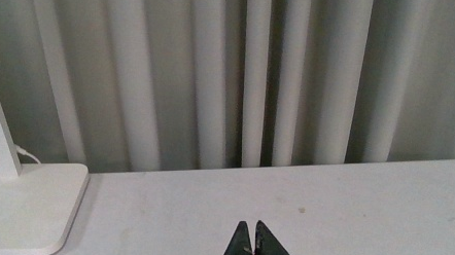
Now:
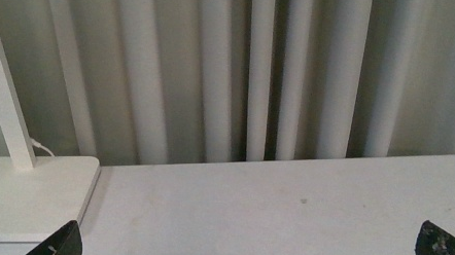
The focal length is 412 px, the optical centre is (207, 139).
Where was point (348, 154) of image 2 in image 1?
[347, 159]
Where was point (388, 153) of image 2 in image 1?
[388, 158]
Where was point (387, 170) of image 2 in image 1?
[387, 176]
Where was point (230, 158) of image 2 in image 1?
[225, 164]
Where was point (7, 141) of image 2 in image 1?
out of view
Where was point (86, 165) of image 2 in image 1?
[75, 173]
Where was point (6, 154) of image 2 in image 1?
out of view
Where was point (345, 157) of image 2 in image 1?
[344, 163]
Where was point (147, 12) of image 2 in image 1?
[137, 13]
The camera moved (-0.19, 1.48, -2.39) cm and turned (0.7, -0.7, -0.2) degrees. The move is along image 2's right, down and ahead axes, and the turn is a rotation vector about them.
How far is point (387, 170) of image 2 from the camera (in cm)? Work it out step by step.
Match in image 1: (387, 176)
Lens distortion: small
Corrected for the turn = (387, 176) rotated by (-0.7, 0.7, 0.2) degrees = (393, 182)
Shift in y = 182 - 170 = 12 px
Pixels from centre = 182 - 139 = 43 px
Depth = (focal length * move down - pixels from centre * move ahead) / shift = (412 * 1.48 - 43 * (-2.39)) / 12 = (609.76 - (-102.77)) / 12 = 712.53 / 12 = 59.4 cm
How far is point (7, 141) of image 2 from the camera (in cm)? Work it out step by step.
Match in image 1: out of view, so can't triangulate
Depth by eye: about 53.2 cm
